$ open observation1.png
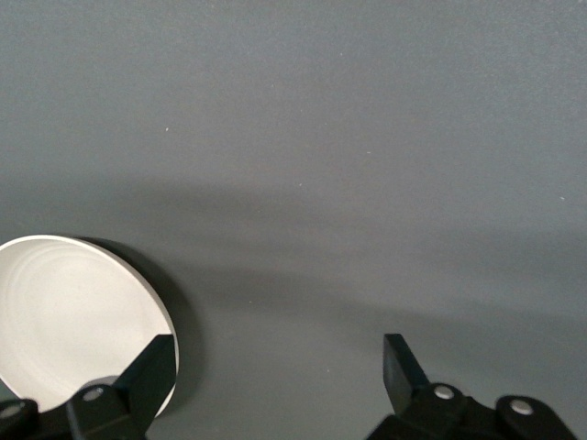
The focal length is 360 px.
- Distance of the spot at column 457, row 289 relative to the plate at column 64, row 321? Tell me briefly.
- 0.352 metres or so.
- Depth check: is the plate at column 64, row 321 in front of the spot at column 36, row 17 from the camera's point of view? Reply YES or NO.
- NO
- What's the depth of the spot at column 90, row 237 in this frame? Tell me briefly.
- Around 0.307 metres.
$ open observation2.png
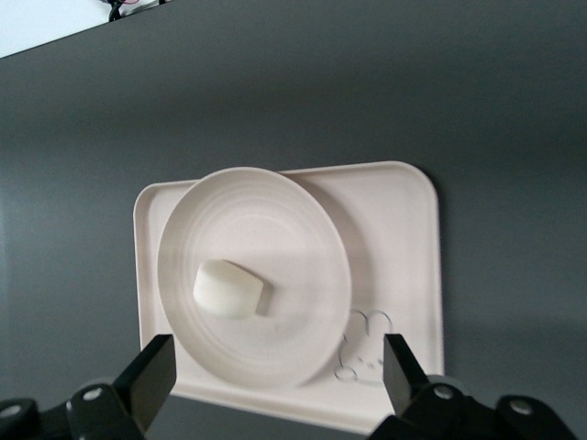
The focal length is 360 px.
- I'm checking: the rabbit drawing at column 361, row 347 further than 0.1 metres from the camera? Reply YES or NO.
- YES
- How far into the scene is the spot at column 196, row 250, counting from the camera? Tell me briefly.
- Estimated at 0.358 metres.
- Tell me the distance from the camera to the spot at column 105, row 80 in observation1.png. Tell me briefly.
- 0.265 metres from the camera.
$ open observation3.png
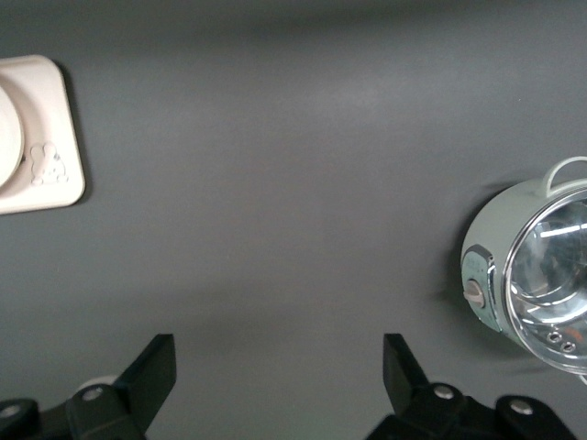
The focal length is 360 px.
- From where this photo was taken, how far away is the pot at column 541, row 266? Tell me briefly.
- 0.532 metres.
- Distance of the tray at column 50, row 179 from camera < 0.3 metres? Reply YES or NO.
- NO
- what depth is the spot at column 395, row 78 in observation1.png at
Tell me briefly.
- I'd say 0.232 metres.
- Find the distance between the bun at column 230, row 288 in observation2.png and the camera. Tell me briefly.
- About 0.325 metres.
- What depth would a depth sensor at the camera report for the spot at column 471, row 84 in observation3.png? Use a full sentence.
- The spot at column 471, row 84 in observation3.png sits about 0.526 metres away.
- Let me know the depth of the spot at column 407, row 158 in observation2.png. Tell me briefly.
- It's about 0.279 metres away.
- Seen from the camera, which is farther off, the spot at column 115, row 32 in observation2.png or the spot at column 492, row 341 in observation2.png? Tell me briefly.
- I think the spot at column 115, row 32 in observation2.png.
